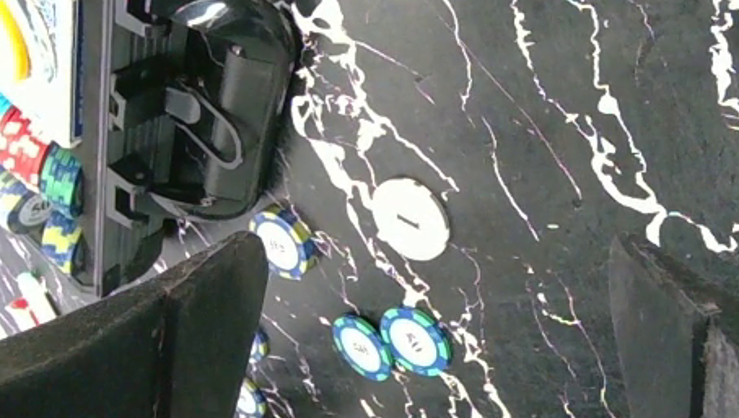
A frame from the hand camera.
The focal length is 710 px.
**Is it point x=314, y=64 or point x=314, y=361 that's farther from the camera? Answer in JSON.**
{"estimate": "point x=314, y=361"}

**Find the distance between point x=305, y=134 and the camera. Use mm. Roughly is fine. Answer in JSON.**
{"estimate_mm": 333}

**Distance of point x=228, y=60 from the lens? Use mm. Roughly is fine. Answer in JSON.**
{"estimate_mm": 304}

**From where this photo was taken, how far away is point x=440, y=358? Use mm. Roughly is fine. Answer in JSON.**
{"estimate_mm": 343}

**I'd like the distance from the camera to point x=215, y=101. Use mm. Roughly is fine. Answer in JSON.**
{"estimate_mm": 336}

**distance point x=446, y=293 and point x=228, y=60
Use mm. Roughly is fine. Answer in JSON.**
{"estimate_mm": 139}

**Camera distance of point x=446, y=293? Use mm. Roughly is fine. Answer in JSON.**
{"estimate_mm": 323}

